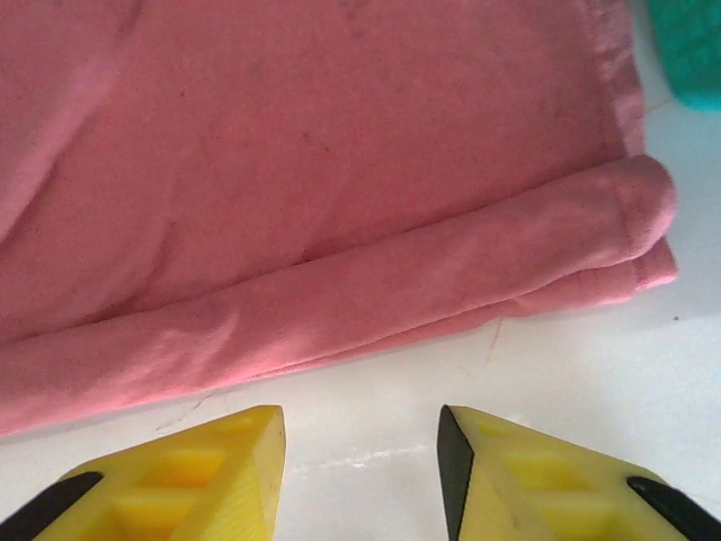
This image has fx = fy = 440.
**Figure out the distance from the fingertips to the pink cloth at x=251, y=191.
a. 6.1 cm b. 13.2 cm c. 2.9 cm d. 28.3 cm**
b.

